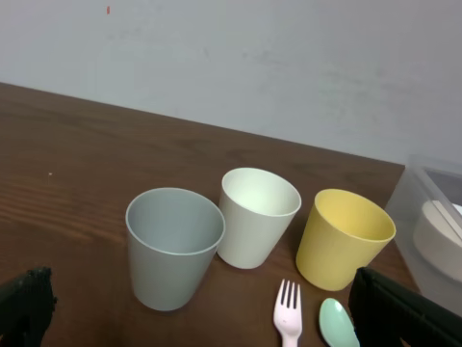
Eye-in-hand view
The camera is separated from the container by 321 millimeters.
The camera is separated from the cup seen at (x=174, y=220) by 287 millimeters.
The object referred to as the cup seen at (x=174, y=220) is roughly 101 millimeters long.
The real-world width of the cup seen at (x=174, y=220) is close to 65 millimeters.
